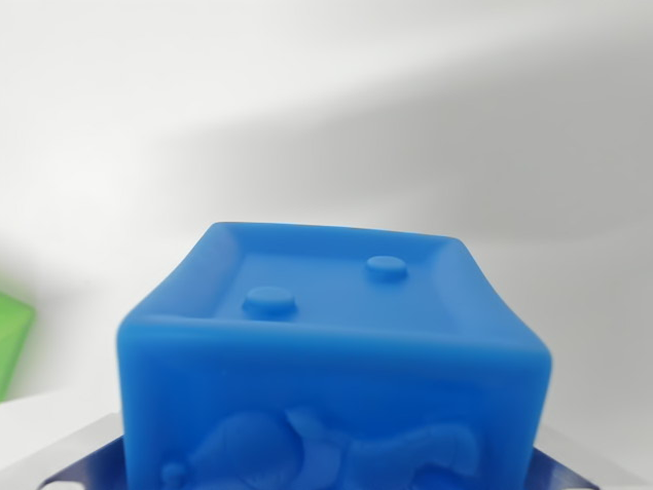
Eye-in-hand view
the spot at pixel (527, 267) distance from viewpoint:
0.22 m
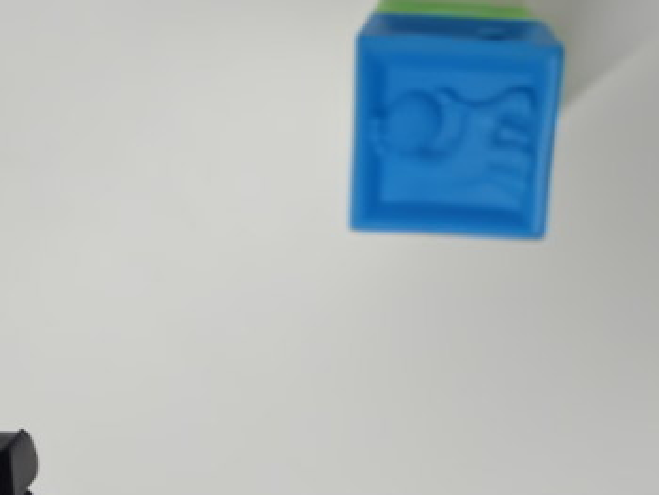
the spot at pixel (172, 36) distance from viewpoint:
0.36 m
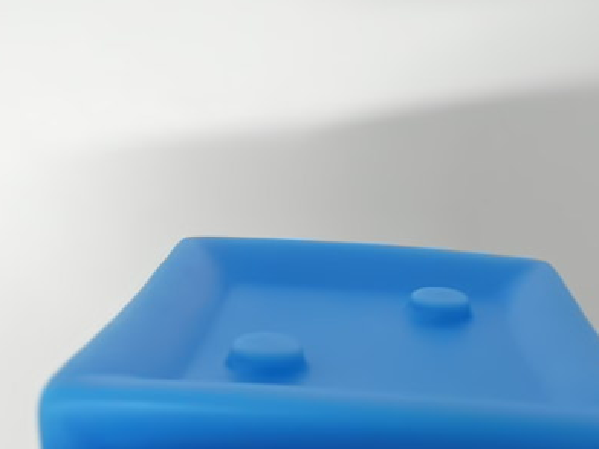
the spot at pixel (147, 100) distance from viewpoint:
0.19 m
